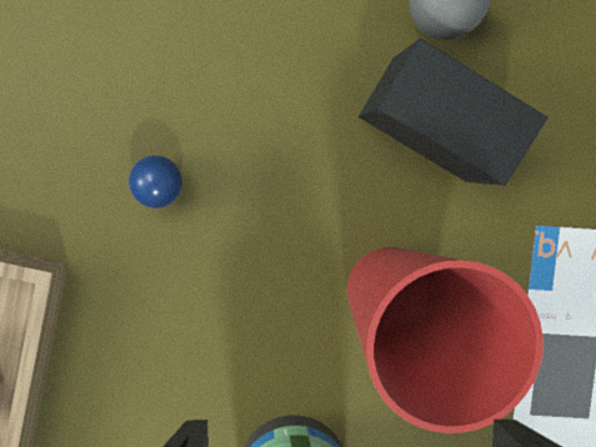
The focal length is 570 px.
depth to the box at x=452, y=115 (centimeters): 29.6
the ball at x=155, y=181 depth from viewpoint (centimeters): 31.1
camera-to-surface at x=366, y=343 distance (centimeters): 24.5
